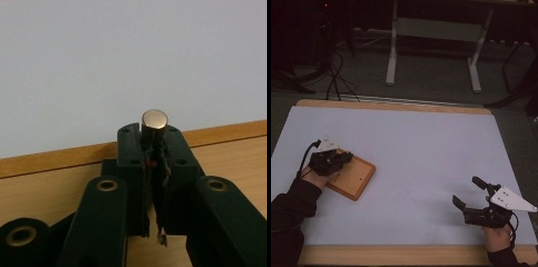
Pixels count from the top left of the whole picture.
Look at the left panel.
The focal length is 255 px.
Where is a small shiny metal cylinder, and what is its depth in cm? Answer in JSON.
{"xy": [153, 122], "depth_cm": 8.3}
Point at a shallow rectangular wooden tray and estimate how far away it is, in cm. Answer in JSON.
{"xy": [249, 167], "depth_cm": 13.0}
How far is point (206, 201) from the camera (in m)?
0.06
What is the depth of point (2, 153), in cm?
15.2
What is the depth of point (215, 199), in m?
0.06
